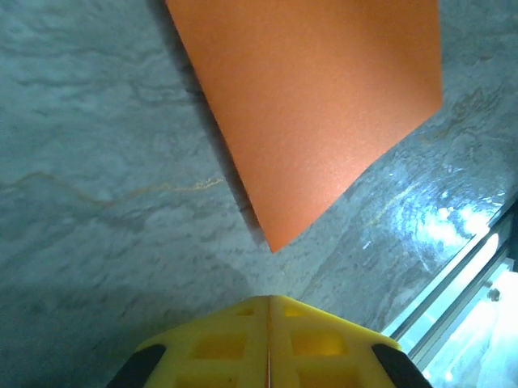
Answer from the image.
**Is the shared orange sheet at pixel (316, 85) left or right of the gripper, and by how much?**
right 1.3 cm

**Up or down, and how much, to bring the fingers in line with the shared orange sheet in the wrist camera picture?
Options: down 6.1 cm | up 6.1 cm**
up 6.1 cm

**Along the direction of approach, how far does the shared orange sheet lie ahead of the tips?
Options: 1.1 cm | 2.2 cm**
2.2 cm

